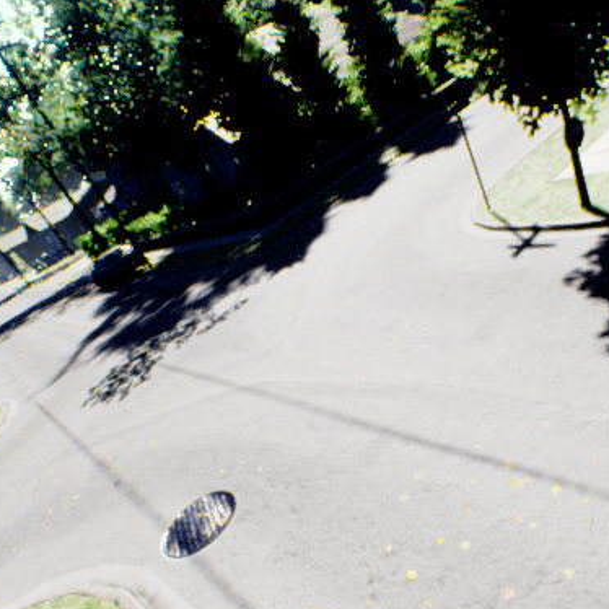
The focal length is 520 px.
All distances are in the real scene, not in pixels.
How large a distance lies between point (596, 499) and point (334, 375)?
16.6ft

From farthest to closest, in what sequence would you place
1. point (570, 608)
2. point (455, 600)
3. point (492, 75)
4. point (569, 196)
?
point (569, 196)
point (492, 75)
point (455, 600)
point (570, 608)

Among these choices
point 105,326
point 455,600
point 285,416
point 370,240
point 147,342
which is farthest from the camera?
point 105,326

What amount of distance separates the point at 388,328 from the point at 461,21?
4.79 metres

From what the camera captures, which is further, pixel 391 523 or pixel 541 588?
pixel 391 523

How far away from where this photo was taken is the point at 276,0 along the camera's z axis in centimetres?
2538

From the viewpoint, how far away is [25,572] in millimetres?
8157

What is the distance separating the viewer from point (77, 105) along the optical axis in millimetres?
30845

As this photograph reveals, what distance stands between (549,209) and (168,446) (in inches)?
337

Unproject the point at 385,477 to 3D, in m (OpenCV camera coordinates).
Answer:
(0.95, 2.05, 5.86)

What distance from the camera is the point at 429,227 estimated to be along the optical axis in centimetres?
1310

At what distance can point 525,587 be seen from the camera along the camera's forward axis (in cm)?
380

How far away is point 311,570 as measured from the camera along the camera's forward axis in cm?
515

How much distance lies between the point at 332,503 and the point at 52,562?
4.94 meters

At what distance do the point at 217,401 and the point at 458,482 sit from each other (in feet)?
19.8

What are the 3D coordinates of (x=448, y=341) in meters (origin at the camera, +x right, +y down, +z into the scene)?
(2.25, 0.58, 7.88)

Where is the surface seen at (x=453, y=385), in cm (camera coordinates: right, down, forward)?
(203, 110, 679)

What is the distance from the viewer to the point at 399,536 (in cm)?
494

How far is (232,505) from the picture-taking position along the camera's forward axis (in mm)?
6939

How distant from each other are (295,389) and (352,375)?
1138mm

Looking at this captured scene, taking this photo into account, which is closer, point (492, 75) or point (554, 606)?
point (554, 606)

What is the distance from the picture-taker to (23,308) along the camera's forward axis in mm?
46138

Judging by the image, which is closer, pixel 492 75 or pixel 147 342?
pixel 492 75
